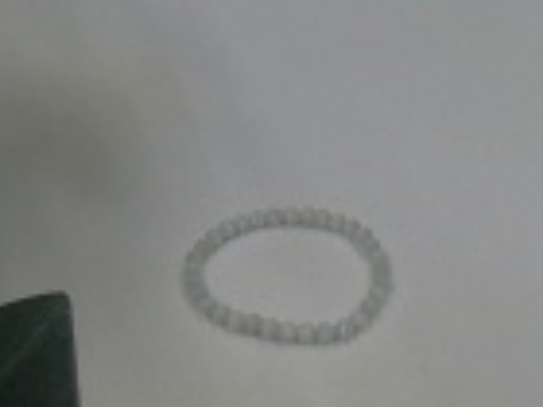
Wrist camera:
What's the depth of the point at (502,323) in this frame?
roughly 25.8 cm
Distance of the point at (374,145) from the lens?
roughly 32.9 cm
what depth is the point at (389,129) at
roughly 33.5 cm
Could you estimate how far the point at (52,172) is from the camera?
roughly 33.0 cm
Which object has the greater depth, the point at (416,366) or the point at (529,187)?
the point at (529,187)
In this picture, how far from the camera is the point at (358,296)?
roughly 27.1 cm
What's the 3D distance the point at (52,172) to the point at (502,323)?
roughly 17.8 cm
